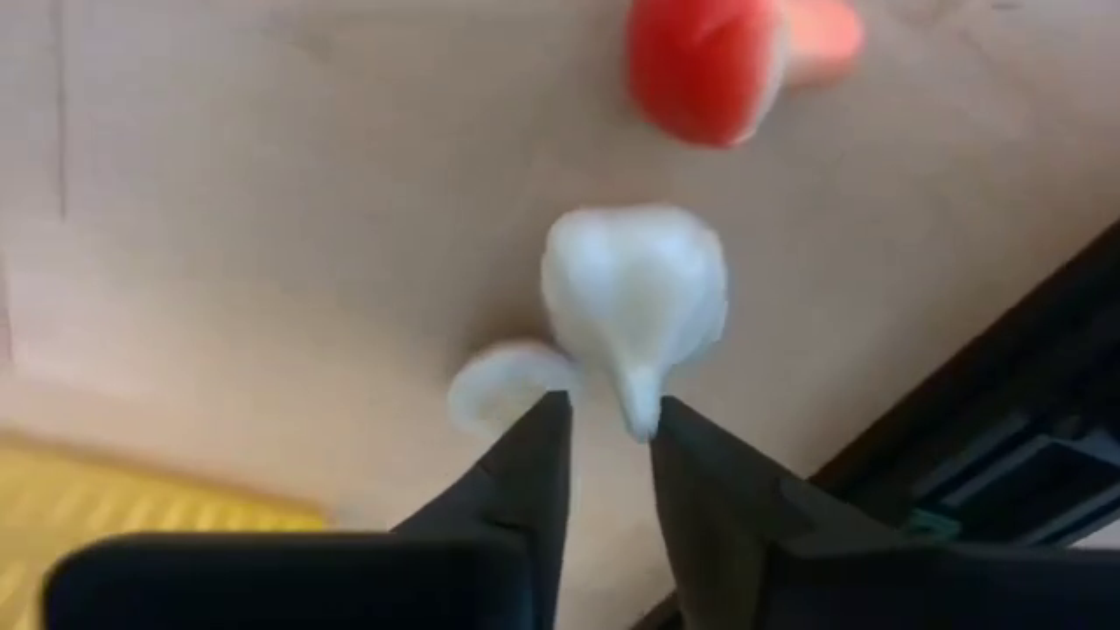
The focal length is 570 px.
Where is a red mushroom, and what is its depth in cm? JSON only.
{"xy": [718, 51], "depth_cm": 7.4}
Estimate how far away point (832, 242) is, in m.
0.118
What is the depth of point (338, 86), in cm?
9.4
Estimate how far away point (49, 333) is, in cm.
12.1
